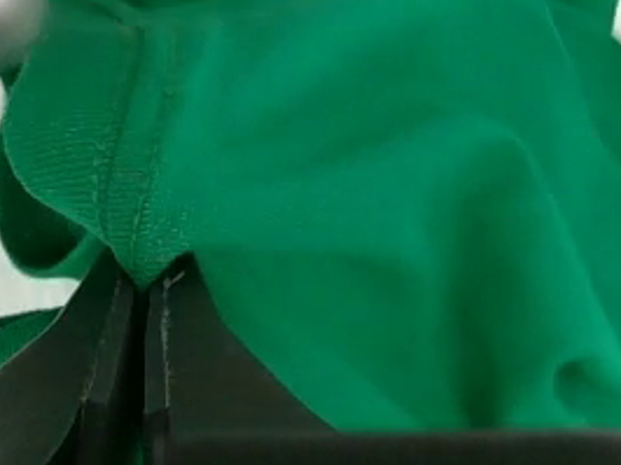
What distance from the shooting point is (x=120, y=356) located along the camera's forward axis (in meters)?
0.10

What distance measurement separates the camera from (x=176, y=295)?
0.381ft

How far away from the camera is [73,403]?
83mm

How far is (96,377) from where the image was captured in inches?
3.55

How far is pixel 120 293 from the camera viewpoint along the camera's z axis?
117 mm

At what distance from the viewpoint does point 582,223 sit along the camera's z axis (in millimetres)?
297

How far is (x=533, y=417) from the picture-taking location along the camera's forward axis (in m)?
0.25

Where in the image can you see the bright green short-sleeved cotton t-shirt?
(412,160)

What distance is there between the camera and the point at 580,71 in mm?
322
